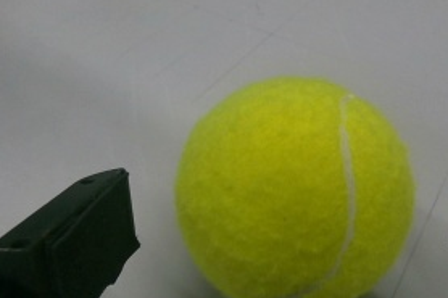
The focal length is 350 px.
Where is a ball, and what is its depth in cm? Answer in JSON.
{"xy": [295, 194], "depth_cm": 7.1}
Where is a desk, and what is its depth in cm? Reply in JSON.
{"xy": [82, 78], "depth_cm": 18.6}
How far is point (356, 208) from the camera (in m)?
0.072
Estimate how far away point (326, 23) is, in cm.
21.7
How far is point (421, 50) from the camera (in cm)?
20.0
